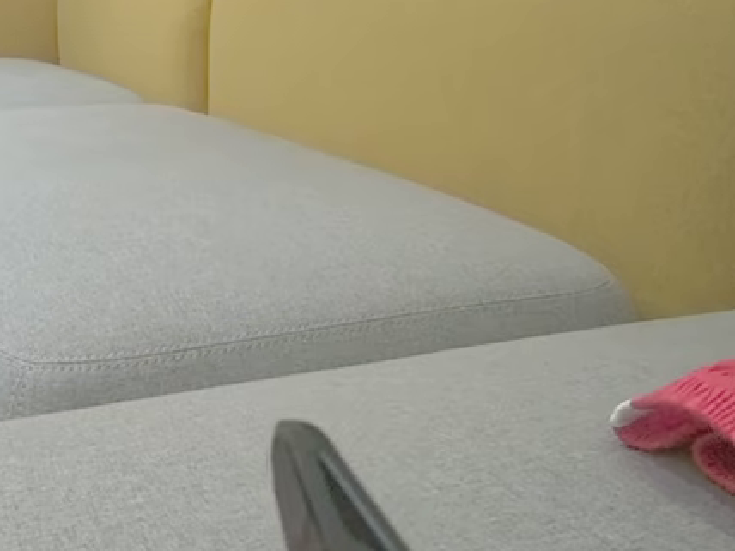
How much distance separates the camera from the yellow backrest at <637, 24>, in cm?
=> 82.4
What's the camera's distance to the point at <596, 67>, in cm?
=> 85.7
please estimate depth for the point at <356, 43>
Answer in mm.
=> 1183
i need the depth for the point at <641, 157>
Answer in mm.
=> 822
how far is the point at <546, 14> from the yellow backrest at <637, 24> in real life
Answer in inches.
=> 4.3
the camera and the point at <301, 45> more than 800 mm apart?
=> Yes
